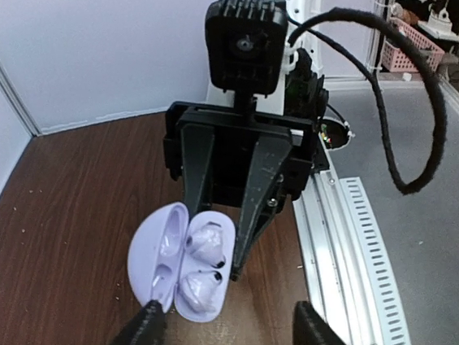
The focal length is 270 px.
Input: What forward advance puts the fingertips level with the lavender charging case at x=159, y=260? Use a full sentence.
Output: Along the gripper's pointing direction, the lavender charging case at x=159, y=260 lies ahead of the fingertips by 11 mm.
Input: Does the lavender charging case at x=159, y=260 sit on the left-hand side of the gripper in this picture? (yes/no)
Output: yes
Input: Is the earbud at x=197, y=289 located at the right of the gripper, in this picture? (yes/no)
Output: no
